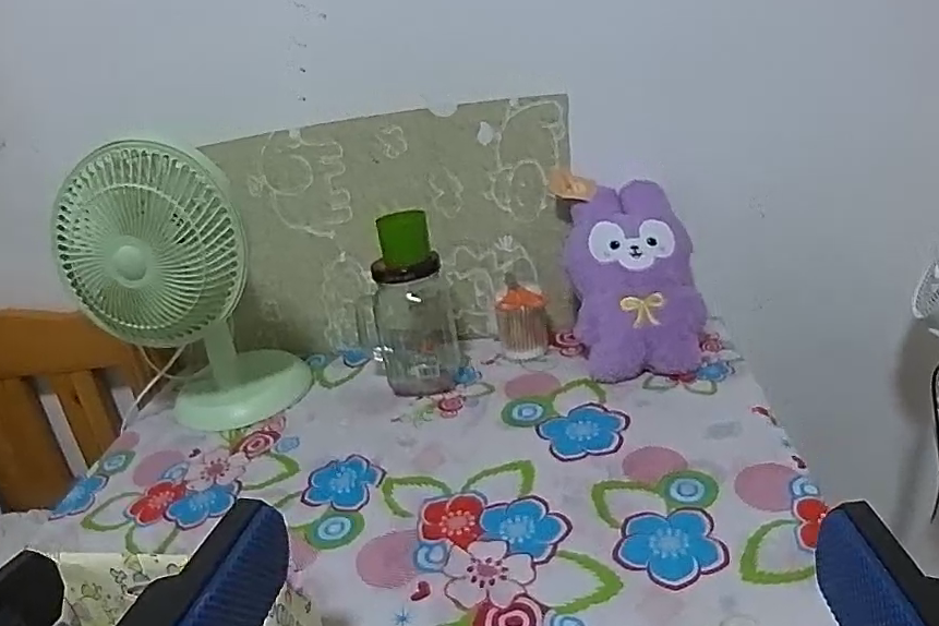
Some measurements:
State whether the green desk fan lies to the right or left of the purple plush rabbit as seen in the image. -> Left.
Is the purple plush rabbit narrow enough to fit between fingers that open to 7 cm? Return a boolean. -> False
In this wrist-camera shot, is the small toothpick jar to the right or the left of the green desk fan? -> Right.
